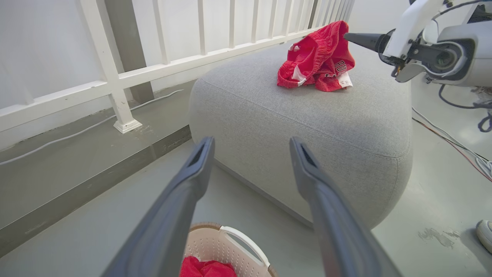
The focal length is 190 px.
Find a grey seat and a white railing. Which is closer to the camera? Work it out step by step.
Grey seat: at (307, 115), depth ≈ 36.5 cm
White railing: at (112, 73), depth ≈ 55.2 cm
Depths: 36.5 < 55.2
Closer: grey seat
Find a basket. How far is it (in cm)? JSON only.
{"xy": [246, 240], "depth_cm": 32.9}
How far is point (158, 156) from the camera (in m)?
0.658
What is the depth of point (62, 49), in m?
0.606
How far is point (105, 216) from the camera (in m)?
0.488
